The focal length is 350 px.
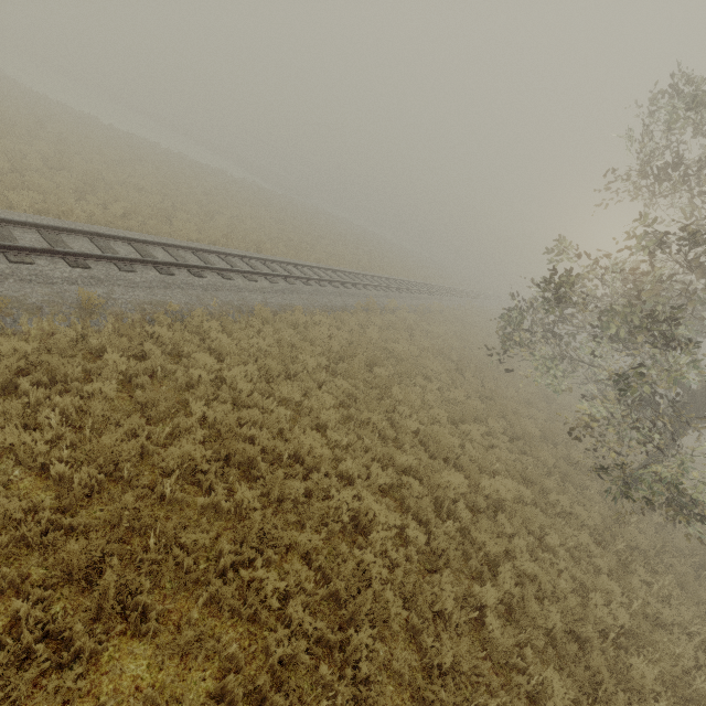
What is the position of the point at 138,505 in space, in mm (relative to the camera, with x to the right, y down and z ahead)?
(-2870, 2044, 4723)

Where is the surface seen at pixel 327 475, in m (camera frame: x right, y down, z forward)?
(-0.52, 2.48, 7.13)

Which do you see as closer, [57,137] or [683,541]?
[683,541]

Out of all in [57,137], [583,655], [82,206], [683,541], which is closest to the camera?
[583,655]

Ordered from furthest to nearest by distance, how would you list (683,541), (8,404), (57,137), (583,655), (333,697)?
(57,137) → (683,541) → (583,655) → (8,404) → (333,697)

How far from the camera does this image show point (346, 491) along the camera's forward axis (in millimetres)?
6203

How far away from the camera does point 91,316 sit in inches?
303

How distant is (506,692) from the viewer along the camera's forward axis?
5.24m

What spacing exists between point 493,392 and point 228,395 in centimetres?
1155

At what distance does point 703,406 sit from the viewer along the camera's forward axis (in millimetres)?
11602

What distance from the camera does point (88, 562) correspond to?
3939mm

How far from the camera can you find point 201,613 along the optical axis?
14.4 ft

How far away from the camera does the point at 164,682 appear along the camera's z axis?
3684mm

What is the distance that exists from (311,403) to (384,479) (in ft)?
8.23

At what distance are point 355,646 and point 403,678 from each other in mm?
815

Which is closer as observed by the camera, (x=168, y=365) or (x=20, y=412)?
(x=20, y=412)

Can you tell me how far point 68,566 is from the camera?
402 centimetres

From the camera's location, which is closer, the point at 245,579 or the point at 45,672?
the point at 45,672

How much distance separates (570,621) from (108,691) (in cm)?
712

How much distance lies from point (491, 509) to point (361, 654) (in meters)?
5.30

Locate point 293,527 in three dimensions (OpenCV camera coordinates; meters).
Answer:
(-1.00, 2.96, 5.98)

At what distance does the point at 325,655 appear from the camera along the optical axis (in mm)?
4602
